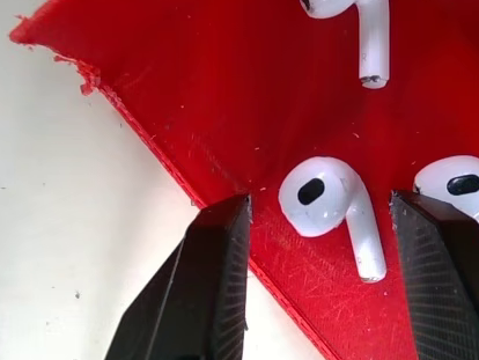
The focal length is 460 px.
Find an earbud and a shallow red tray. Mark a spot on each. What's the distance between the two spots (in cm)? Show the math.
Earbud: at (322, 192), depth ≈ 10.7 cm
Shallow red tray: at (185, 24), depth ≈ 10.8 cm
Offset in the image plane ≈ 5.1 cm
Depth offset = 10.8 − 10.7 = 0.1 cm
Distance = √(offset in the image plane² + depth offset²) = √(5.1² + 0.1²) = 5.1 cm
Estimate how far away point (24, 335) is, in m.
0.123
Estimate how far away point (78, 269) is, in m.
0.121
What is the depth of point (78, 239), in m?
0.121
